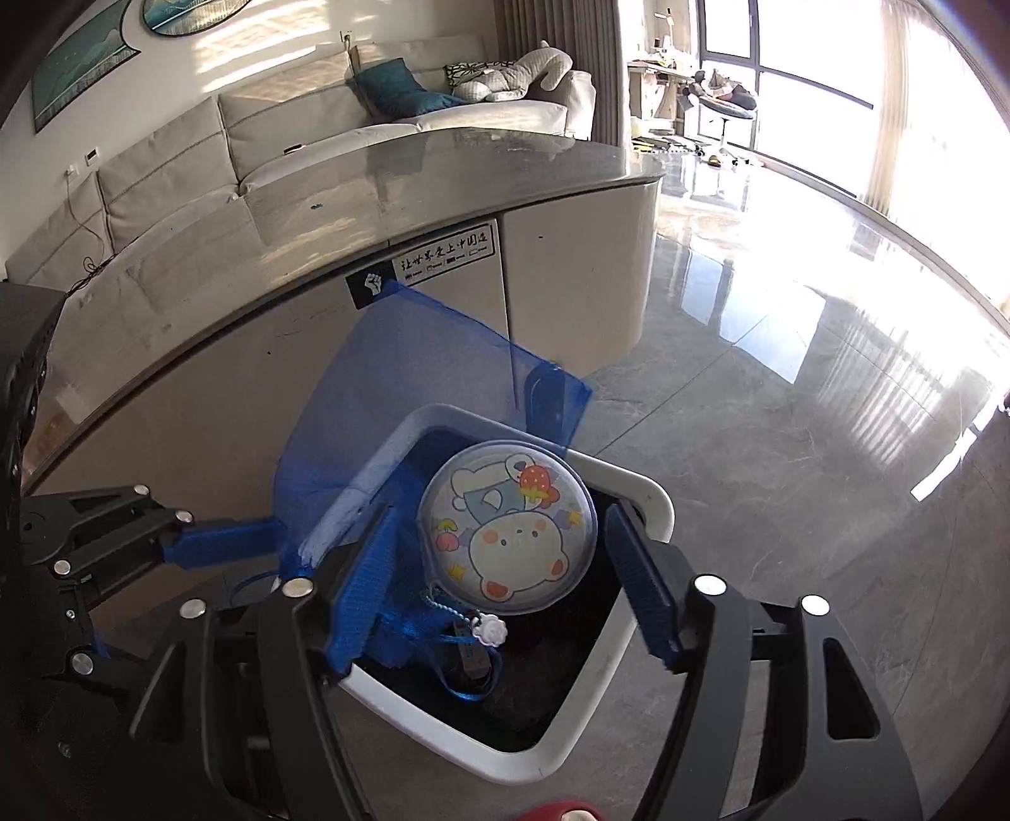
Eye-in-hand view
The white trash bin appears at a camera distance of 22.3 cm.
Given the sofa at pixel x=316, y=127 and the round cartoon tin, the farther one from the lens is the sofa.
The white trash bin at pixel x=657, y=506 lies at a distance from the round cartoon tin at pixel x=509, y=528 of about 14.8 cm.
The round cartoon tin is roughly 5.4 cm across.
